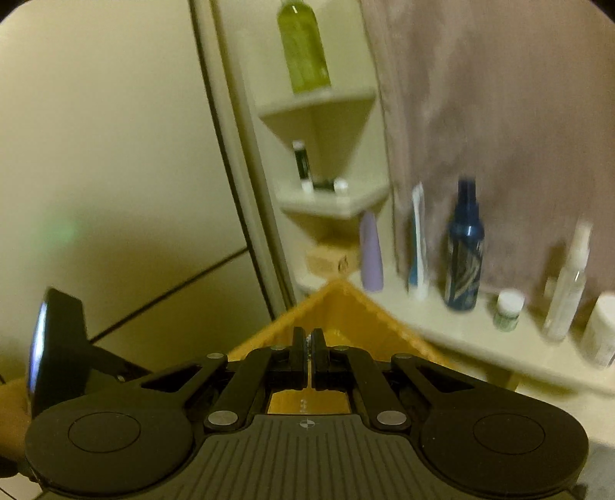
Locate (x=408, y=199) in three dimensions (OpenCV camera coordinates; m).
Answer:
(0.122, -0.079, 0.322)

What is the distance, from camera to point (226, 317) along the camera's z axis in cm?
57.4

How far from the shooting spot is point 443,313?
1.004 ft

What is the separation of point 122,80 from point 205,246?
34.2cm

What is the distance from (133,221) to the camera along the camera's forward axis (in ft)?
1.33

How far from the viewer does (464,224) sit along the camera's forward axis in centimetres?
25.9

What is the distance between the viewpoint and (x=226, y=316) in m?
0.57

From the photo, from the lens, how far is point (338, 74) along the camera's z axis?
308 mm

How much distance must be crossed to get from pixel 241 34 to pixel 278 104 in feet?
0.41

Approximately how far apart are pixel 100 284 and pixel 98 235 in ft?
0.27

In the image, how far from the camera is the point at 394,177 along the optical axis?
0.32 meters

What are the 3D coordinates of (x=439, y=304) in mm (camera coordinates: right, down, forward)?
(162, 46, 320)

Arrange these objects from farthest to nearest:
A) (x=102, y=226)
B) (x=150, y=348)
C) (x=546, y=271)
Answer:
1. (x=150, y=348)
2. (x=102, y=226)
3. (x=546, y=271)

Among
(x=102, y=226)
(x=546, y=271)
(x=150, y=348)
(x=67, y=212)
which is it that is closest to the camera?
(x=546, y=271)

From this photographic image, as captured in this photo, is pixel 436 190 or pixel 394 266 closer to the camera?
pixel 436 190

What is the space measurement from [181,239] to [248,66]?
0.31 m

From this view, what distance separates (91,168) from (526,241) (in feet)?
1.92

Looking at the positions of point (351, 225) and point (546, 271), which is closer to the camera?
point (546, 271)

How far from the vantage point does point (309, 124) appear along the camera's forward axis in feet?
1.24

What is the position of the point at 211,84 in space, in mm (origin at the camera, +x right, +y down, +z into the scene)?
(-170, -327, 424)

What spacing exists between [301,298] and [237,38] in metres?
0.40

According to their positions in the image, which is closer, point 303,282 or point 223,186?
point 303,282

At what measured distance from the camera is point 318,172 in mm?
411
